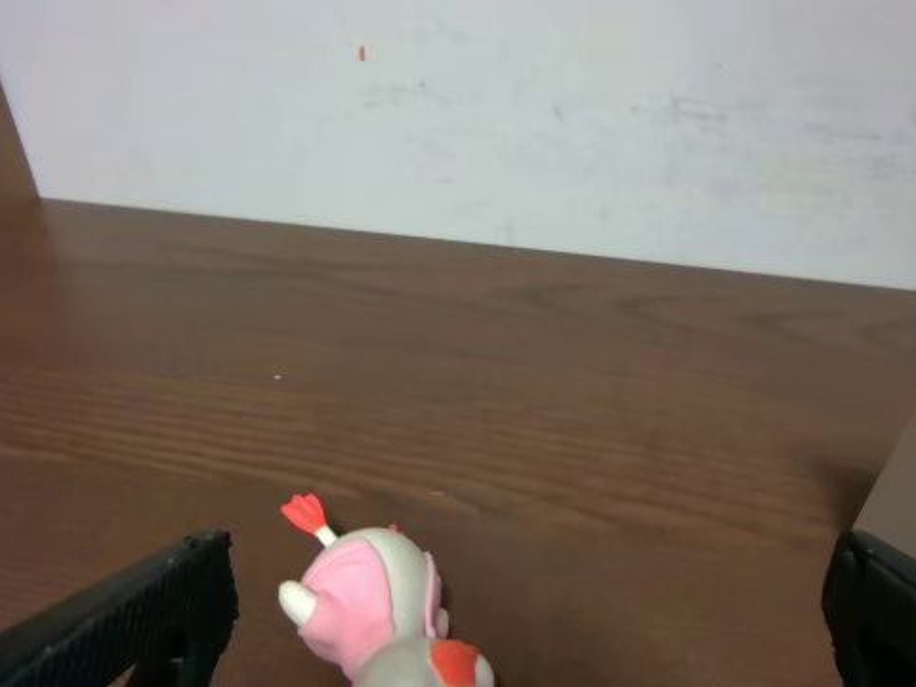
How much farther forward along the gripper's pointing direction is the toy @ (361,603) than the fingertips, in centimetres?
Close to 8.6 centimetres.
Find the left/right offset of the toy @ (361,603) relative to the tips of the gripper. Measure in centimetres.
5.6 centimetres to the left.
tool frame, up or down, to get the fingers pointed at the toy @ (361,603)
It's down in the gripper's frame.
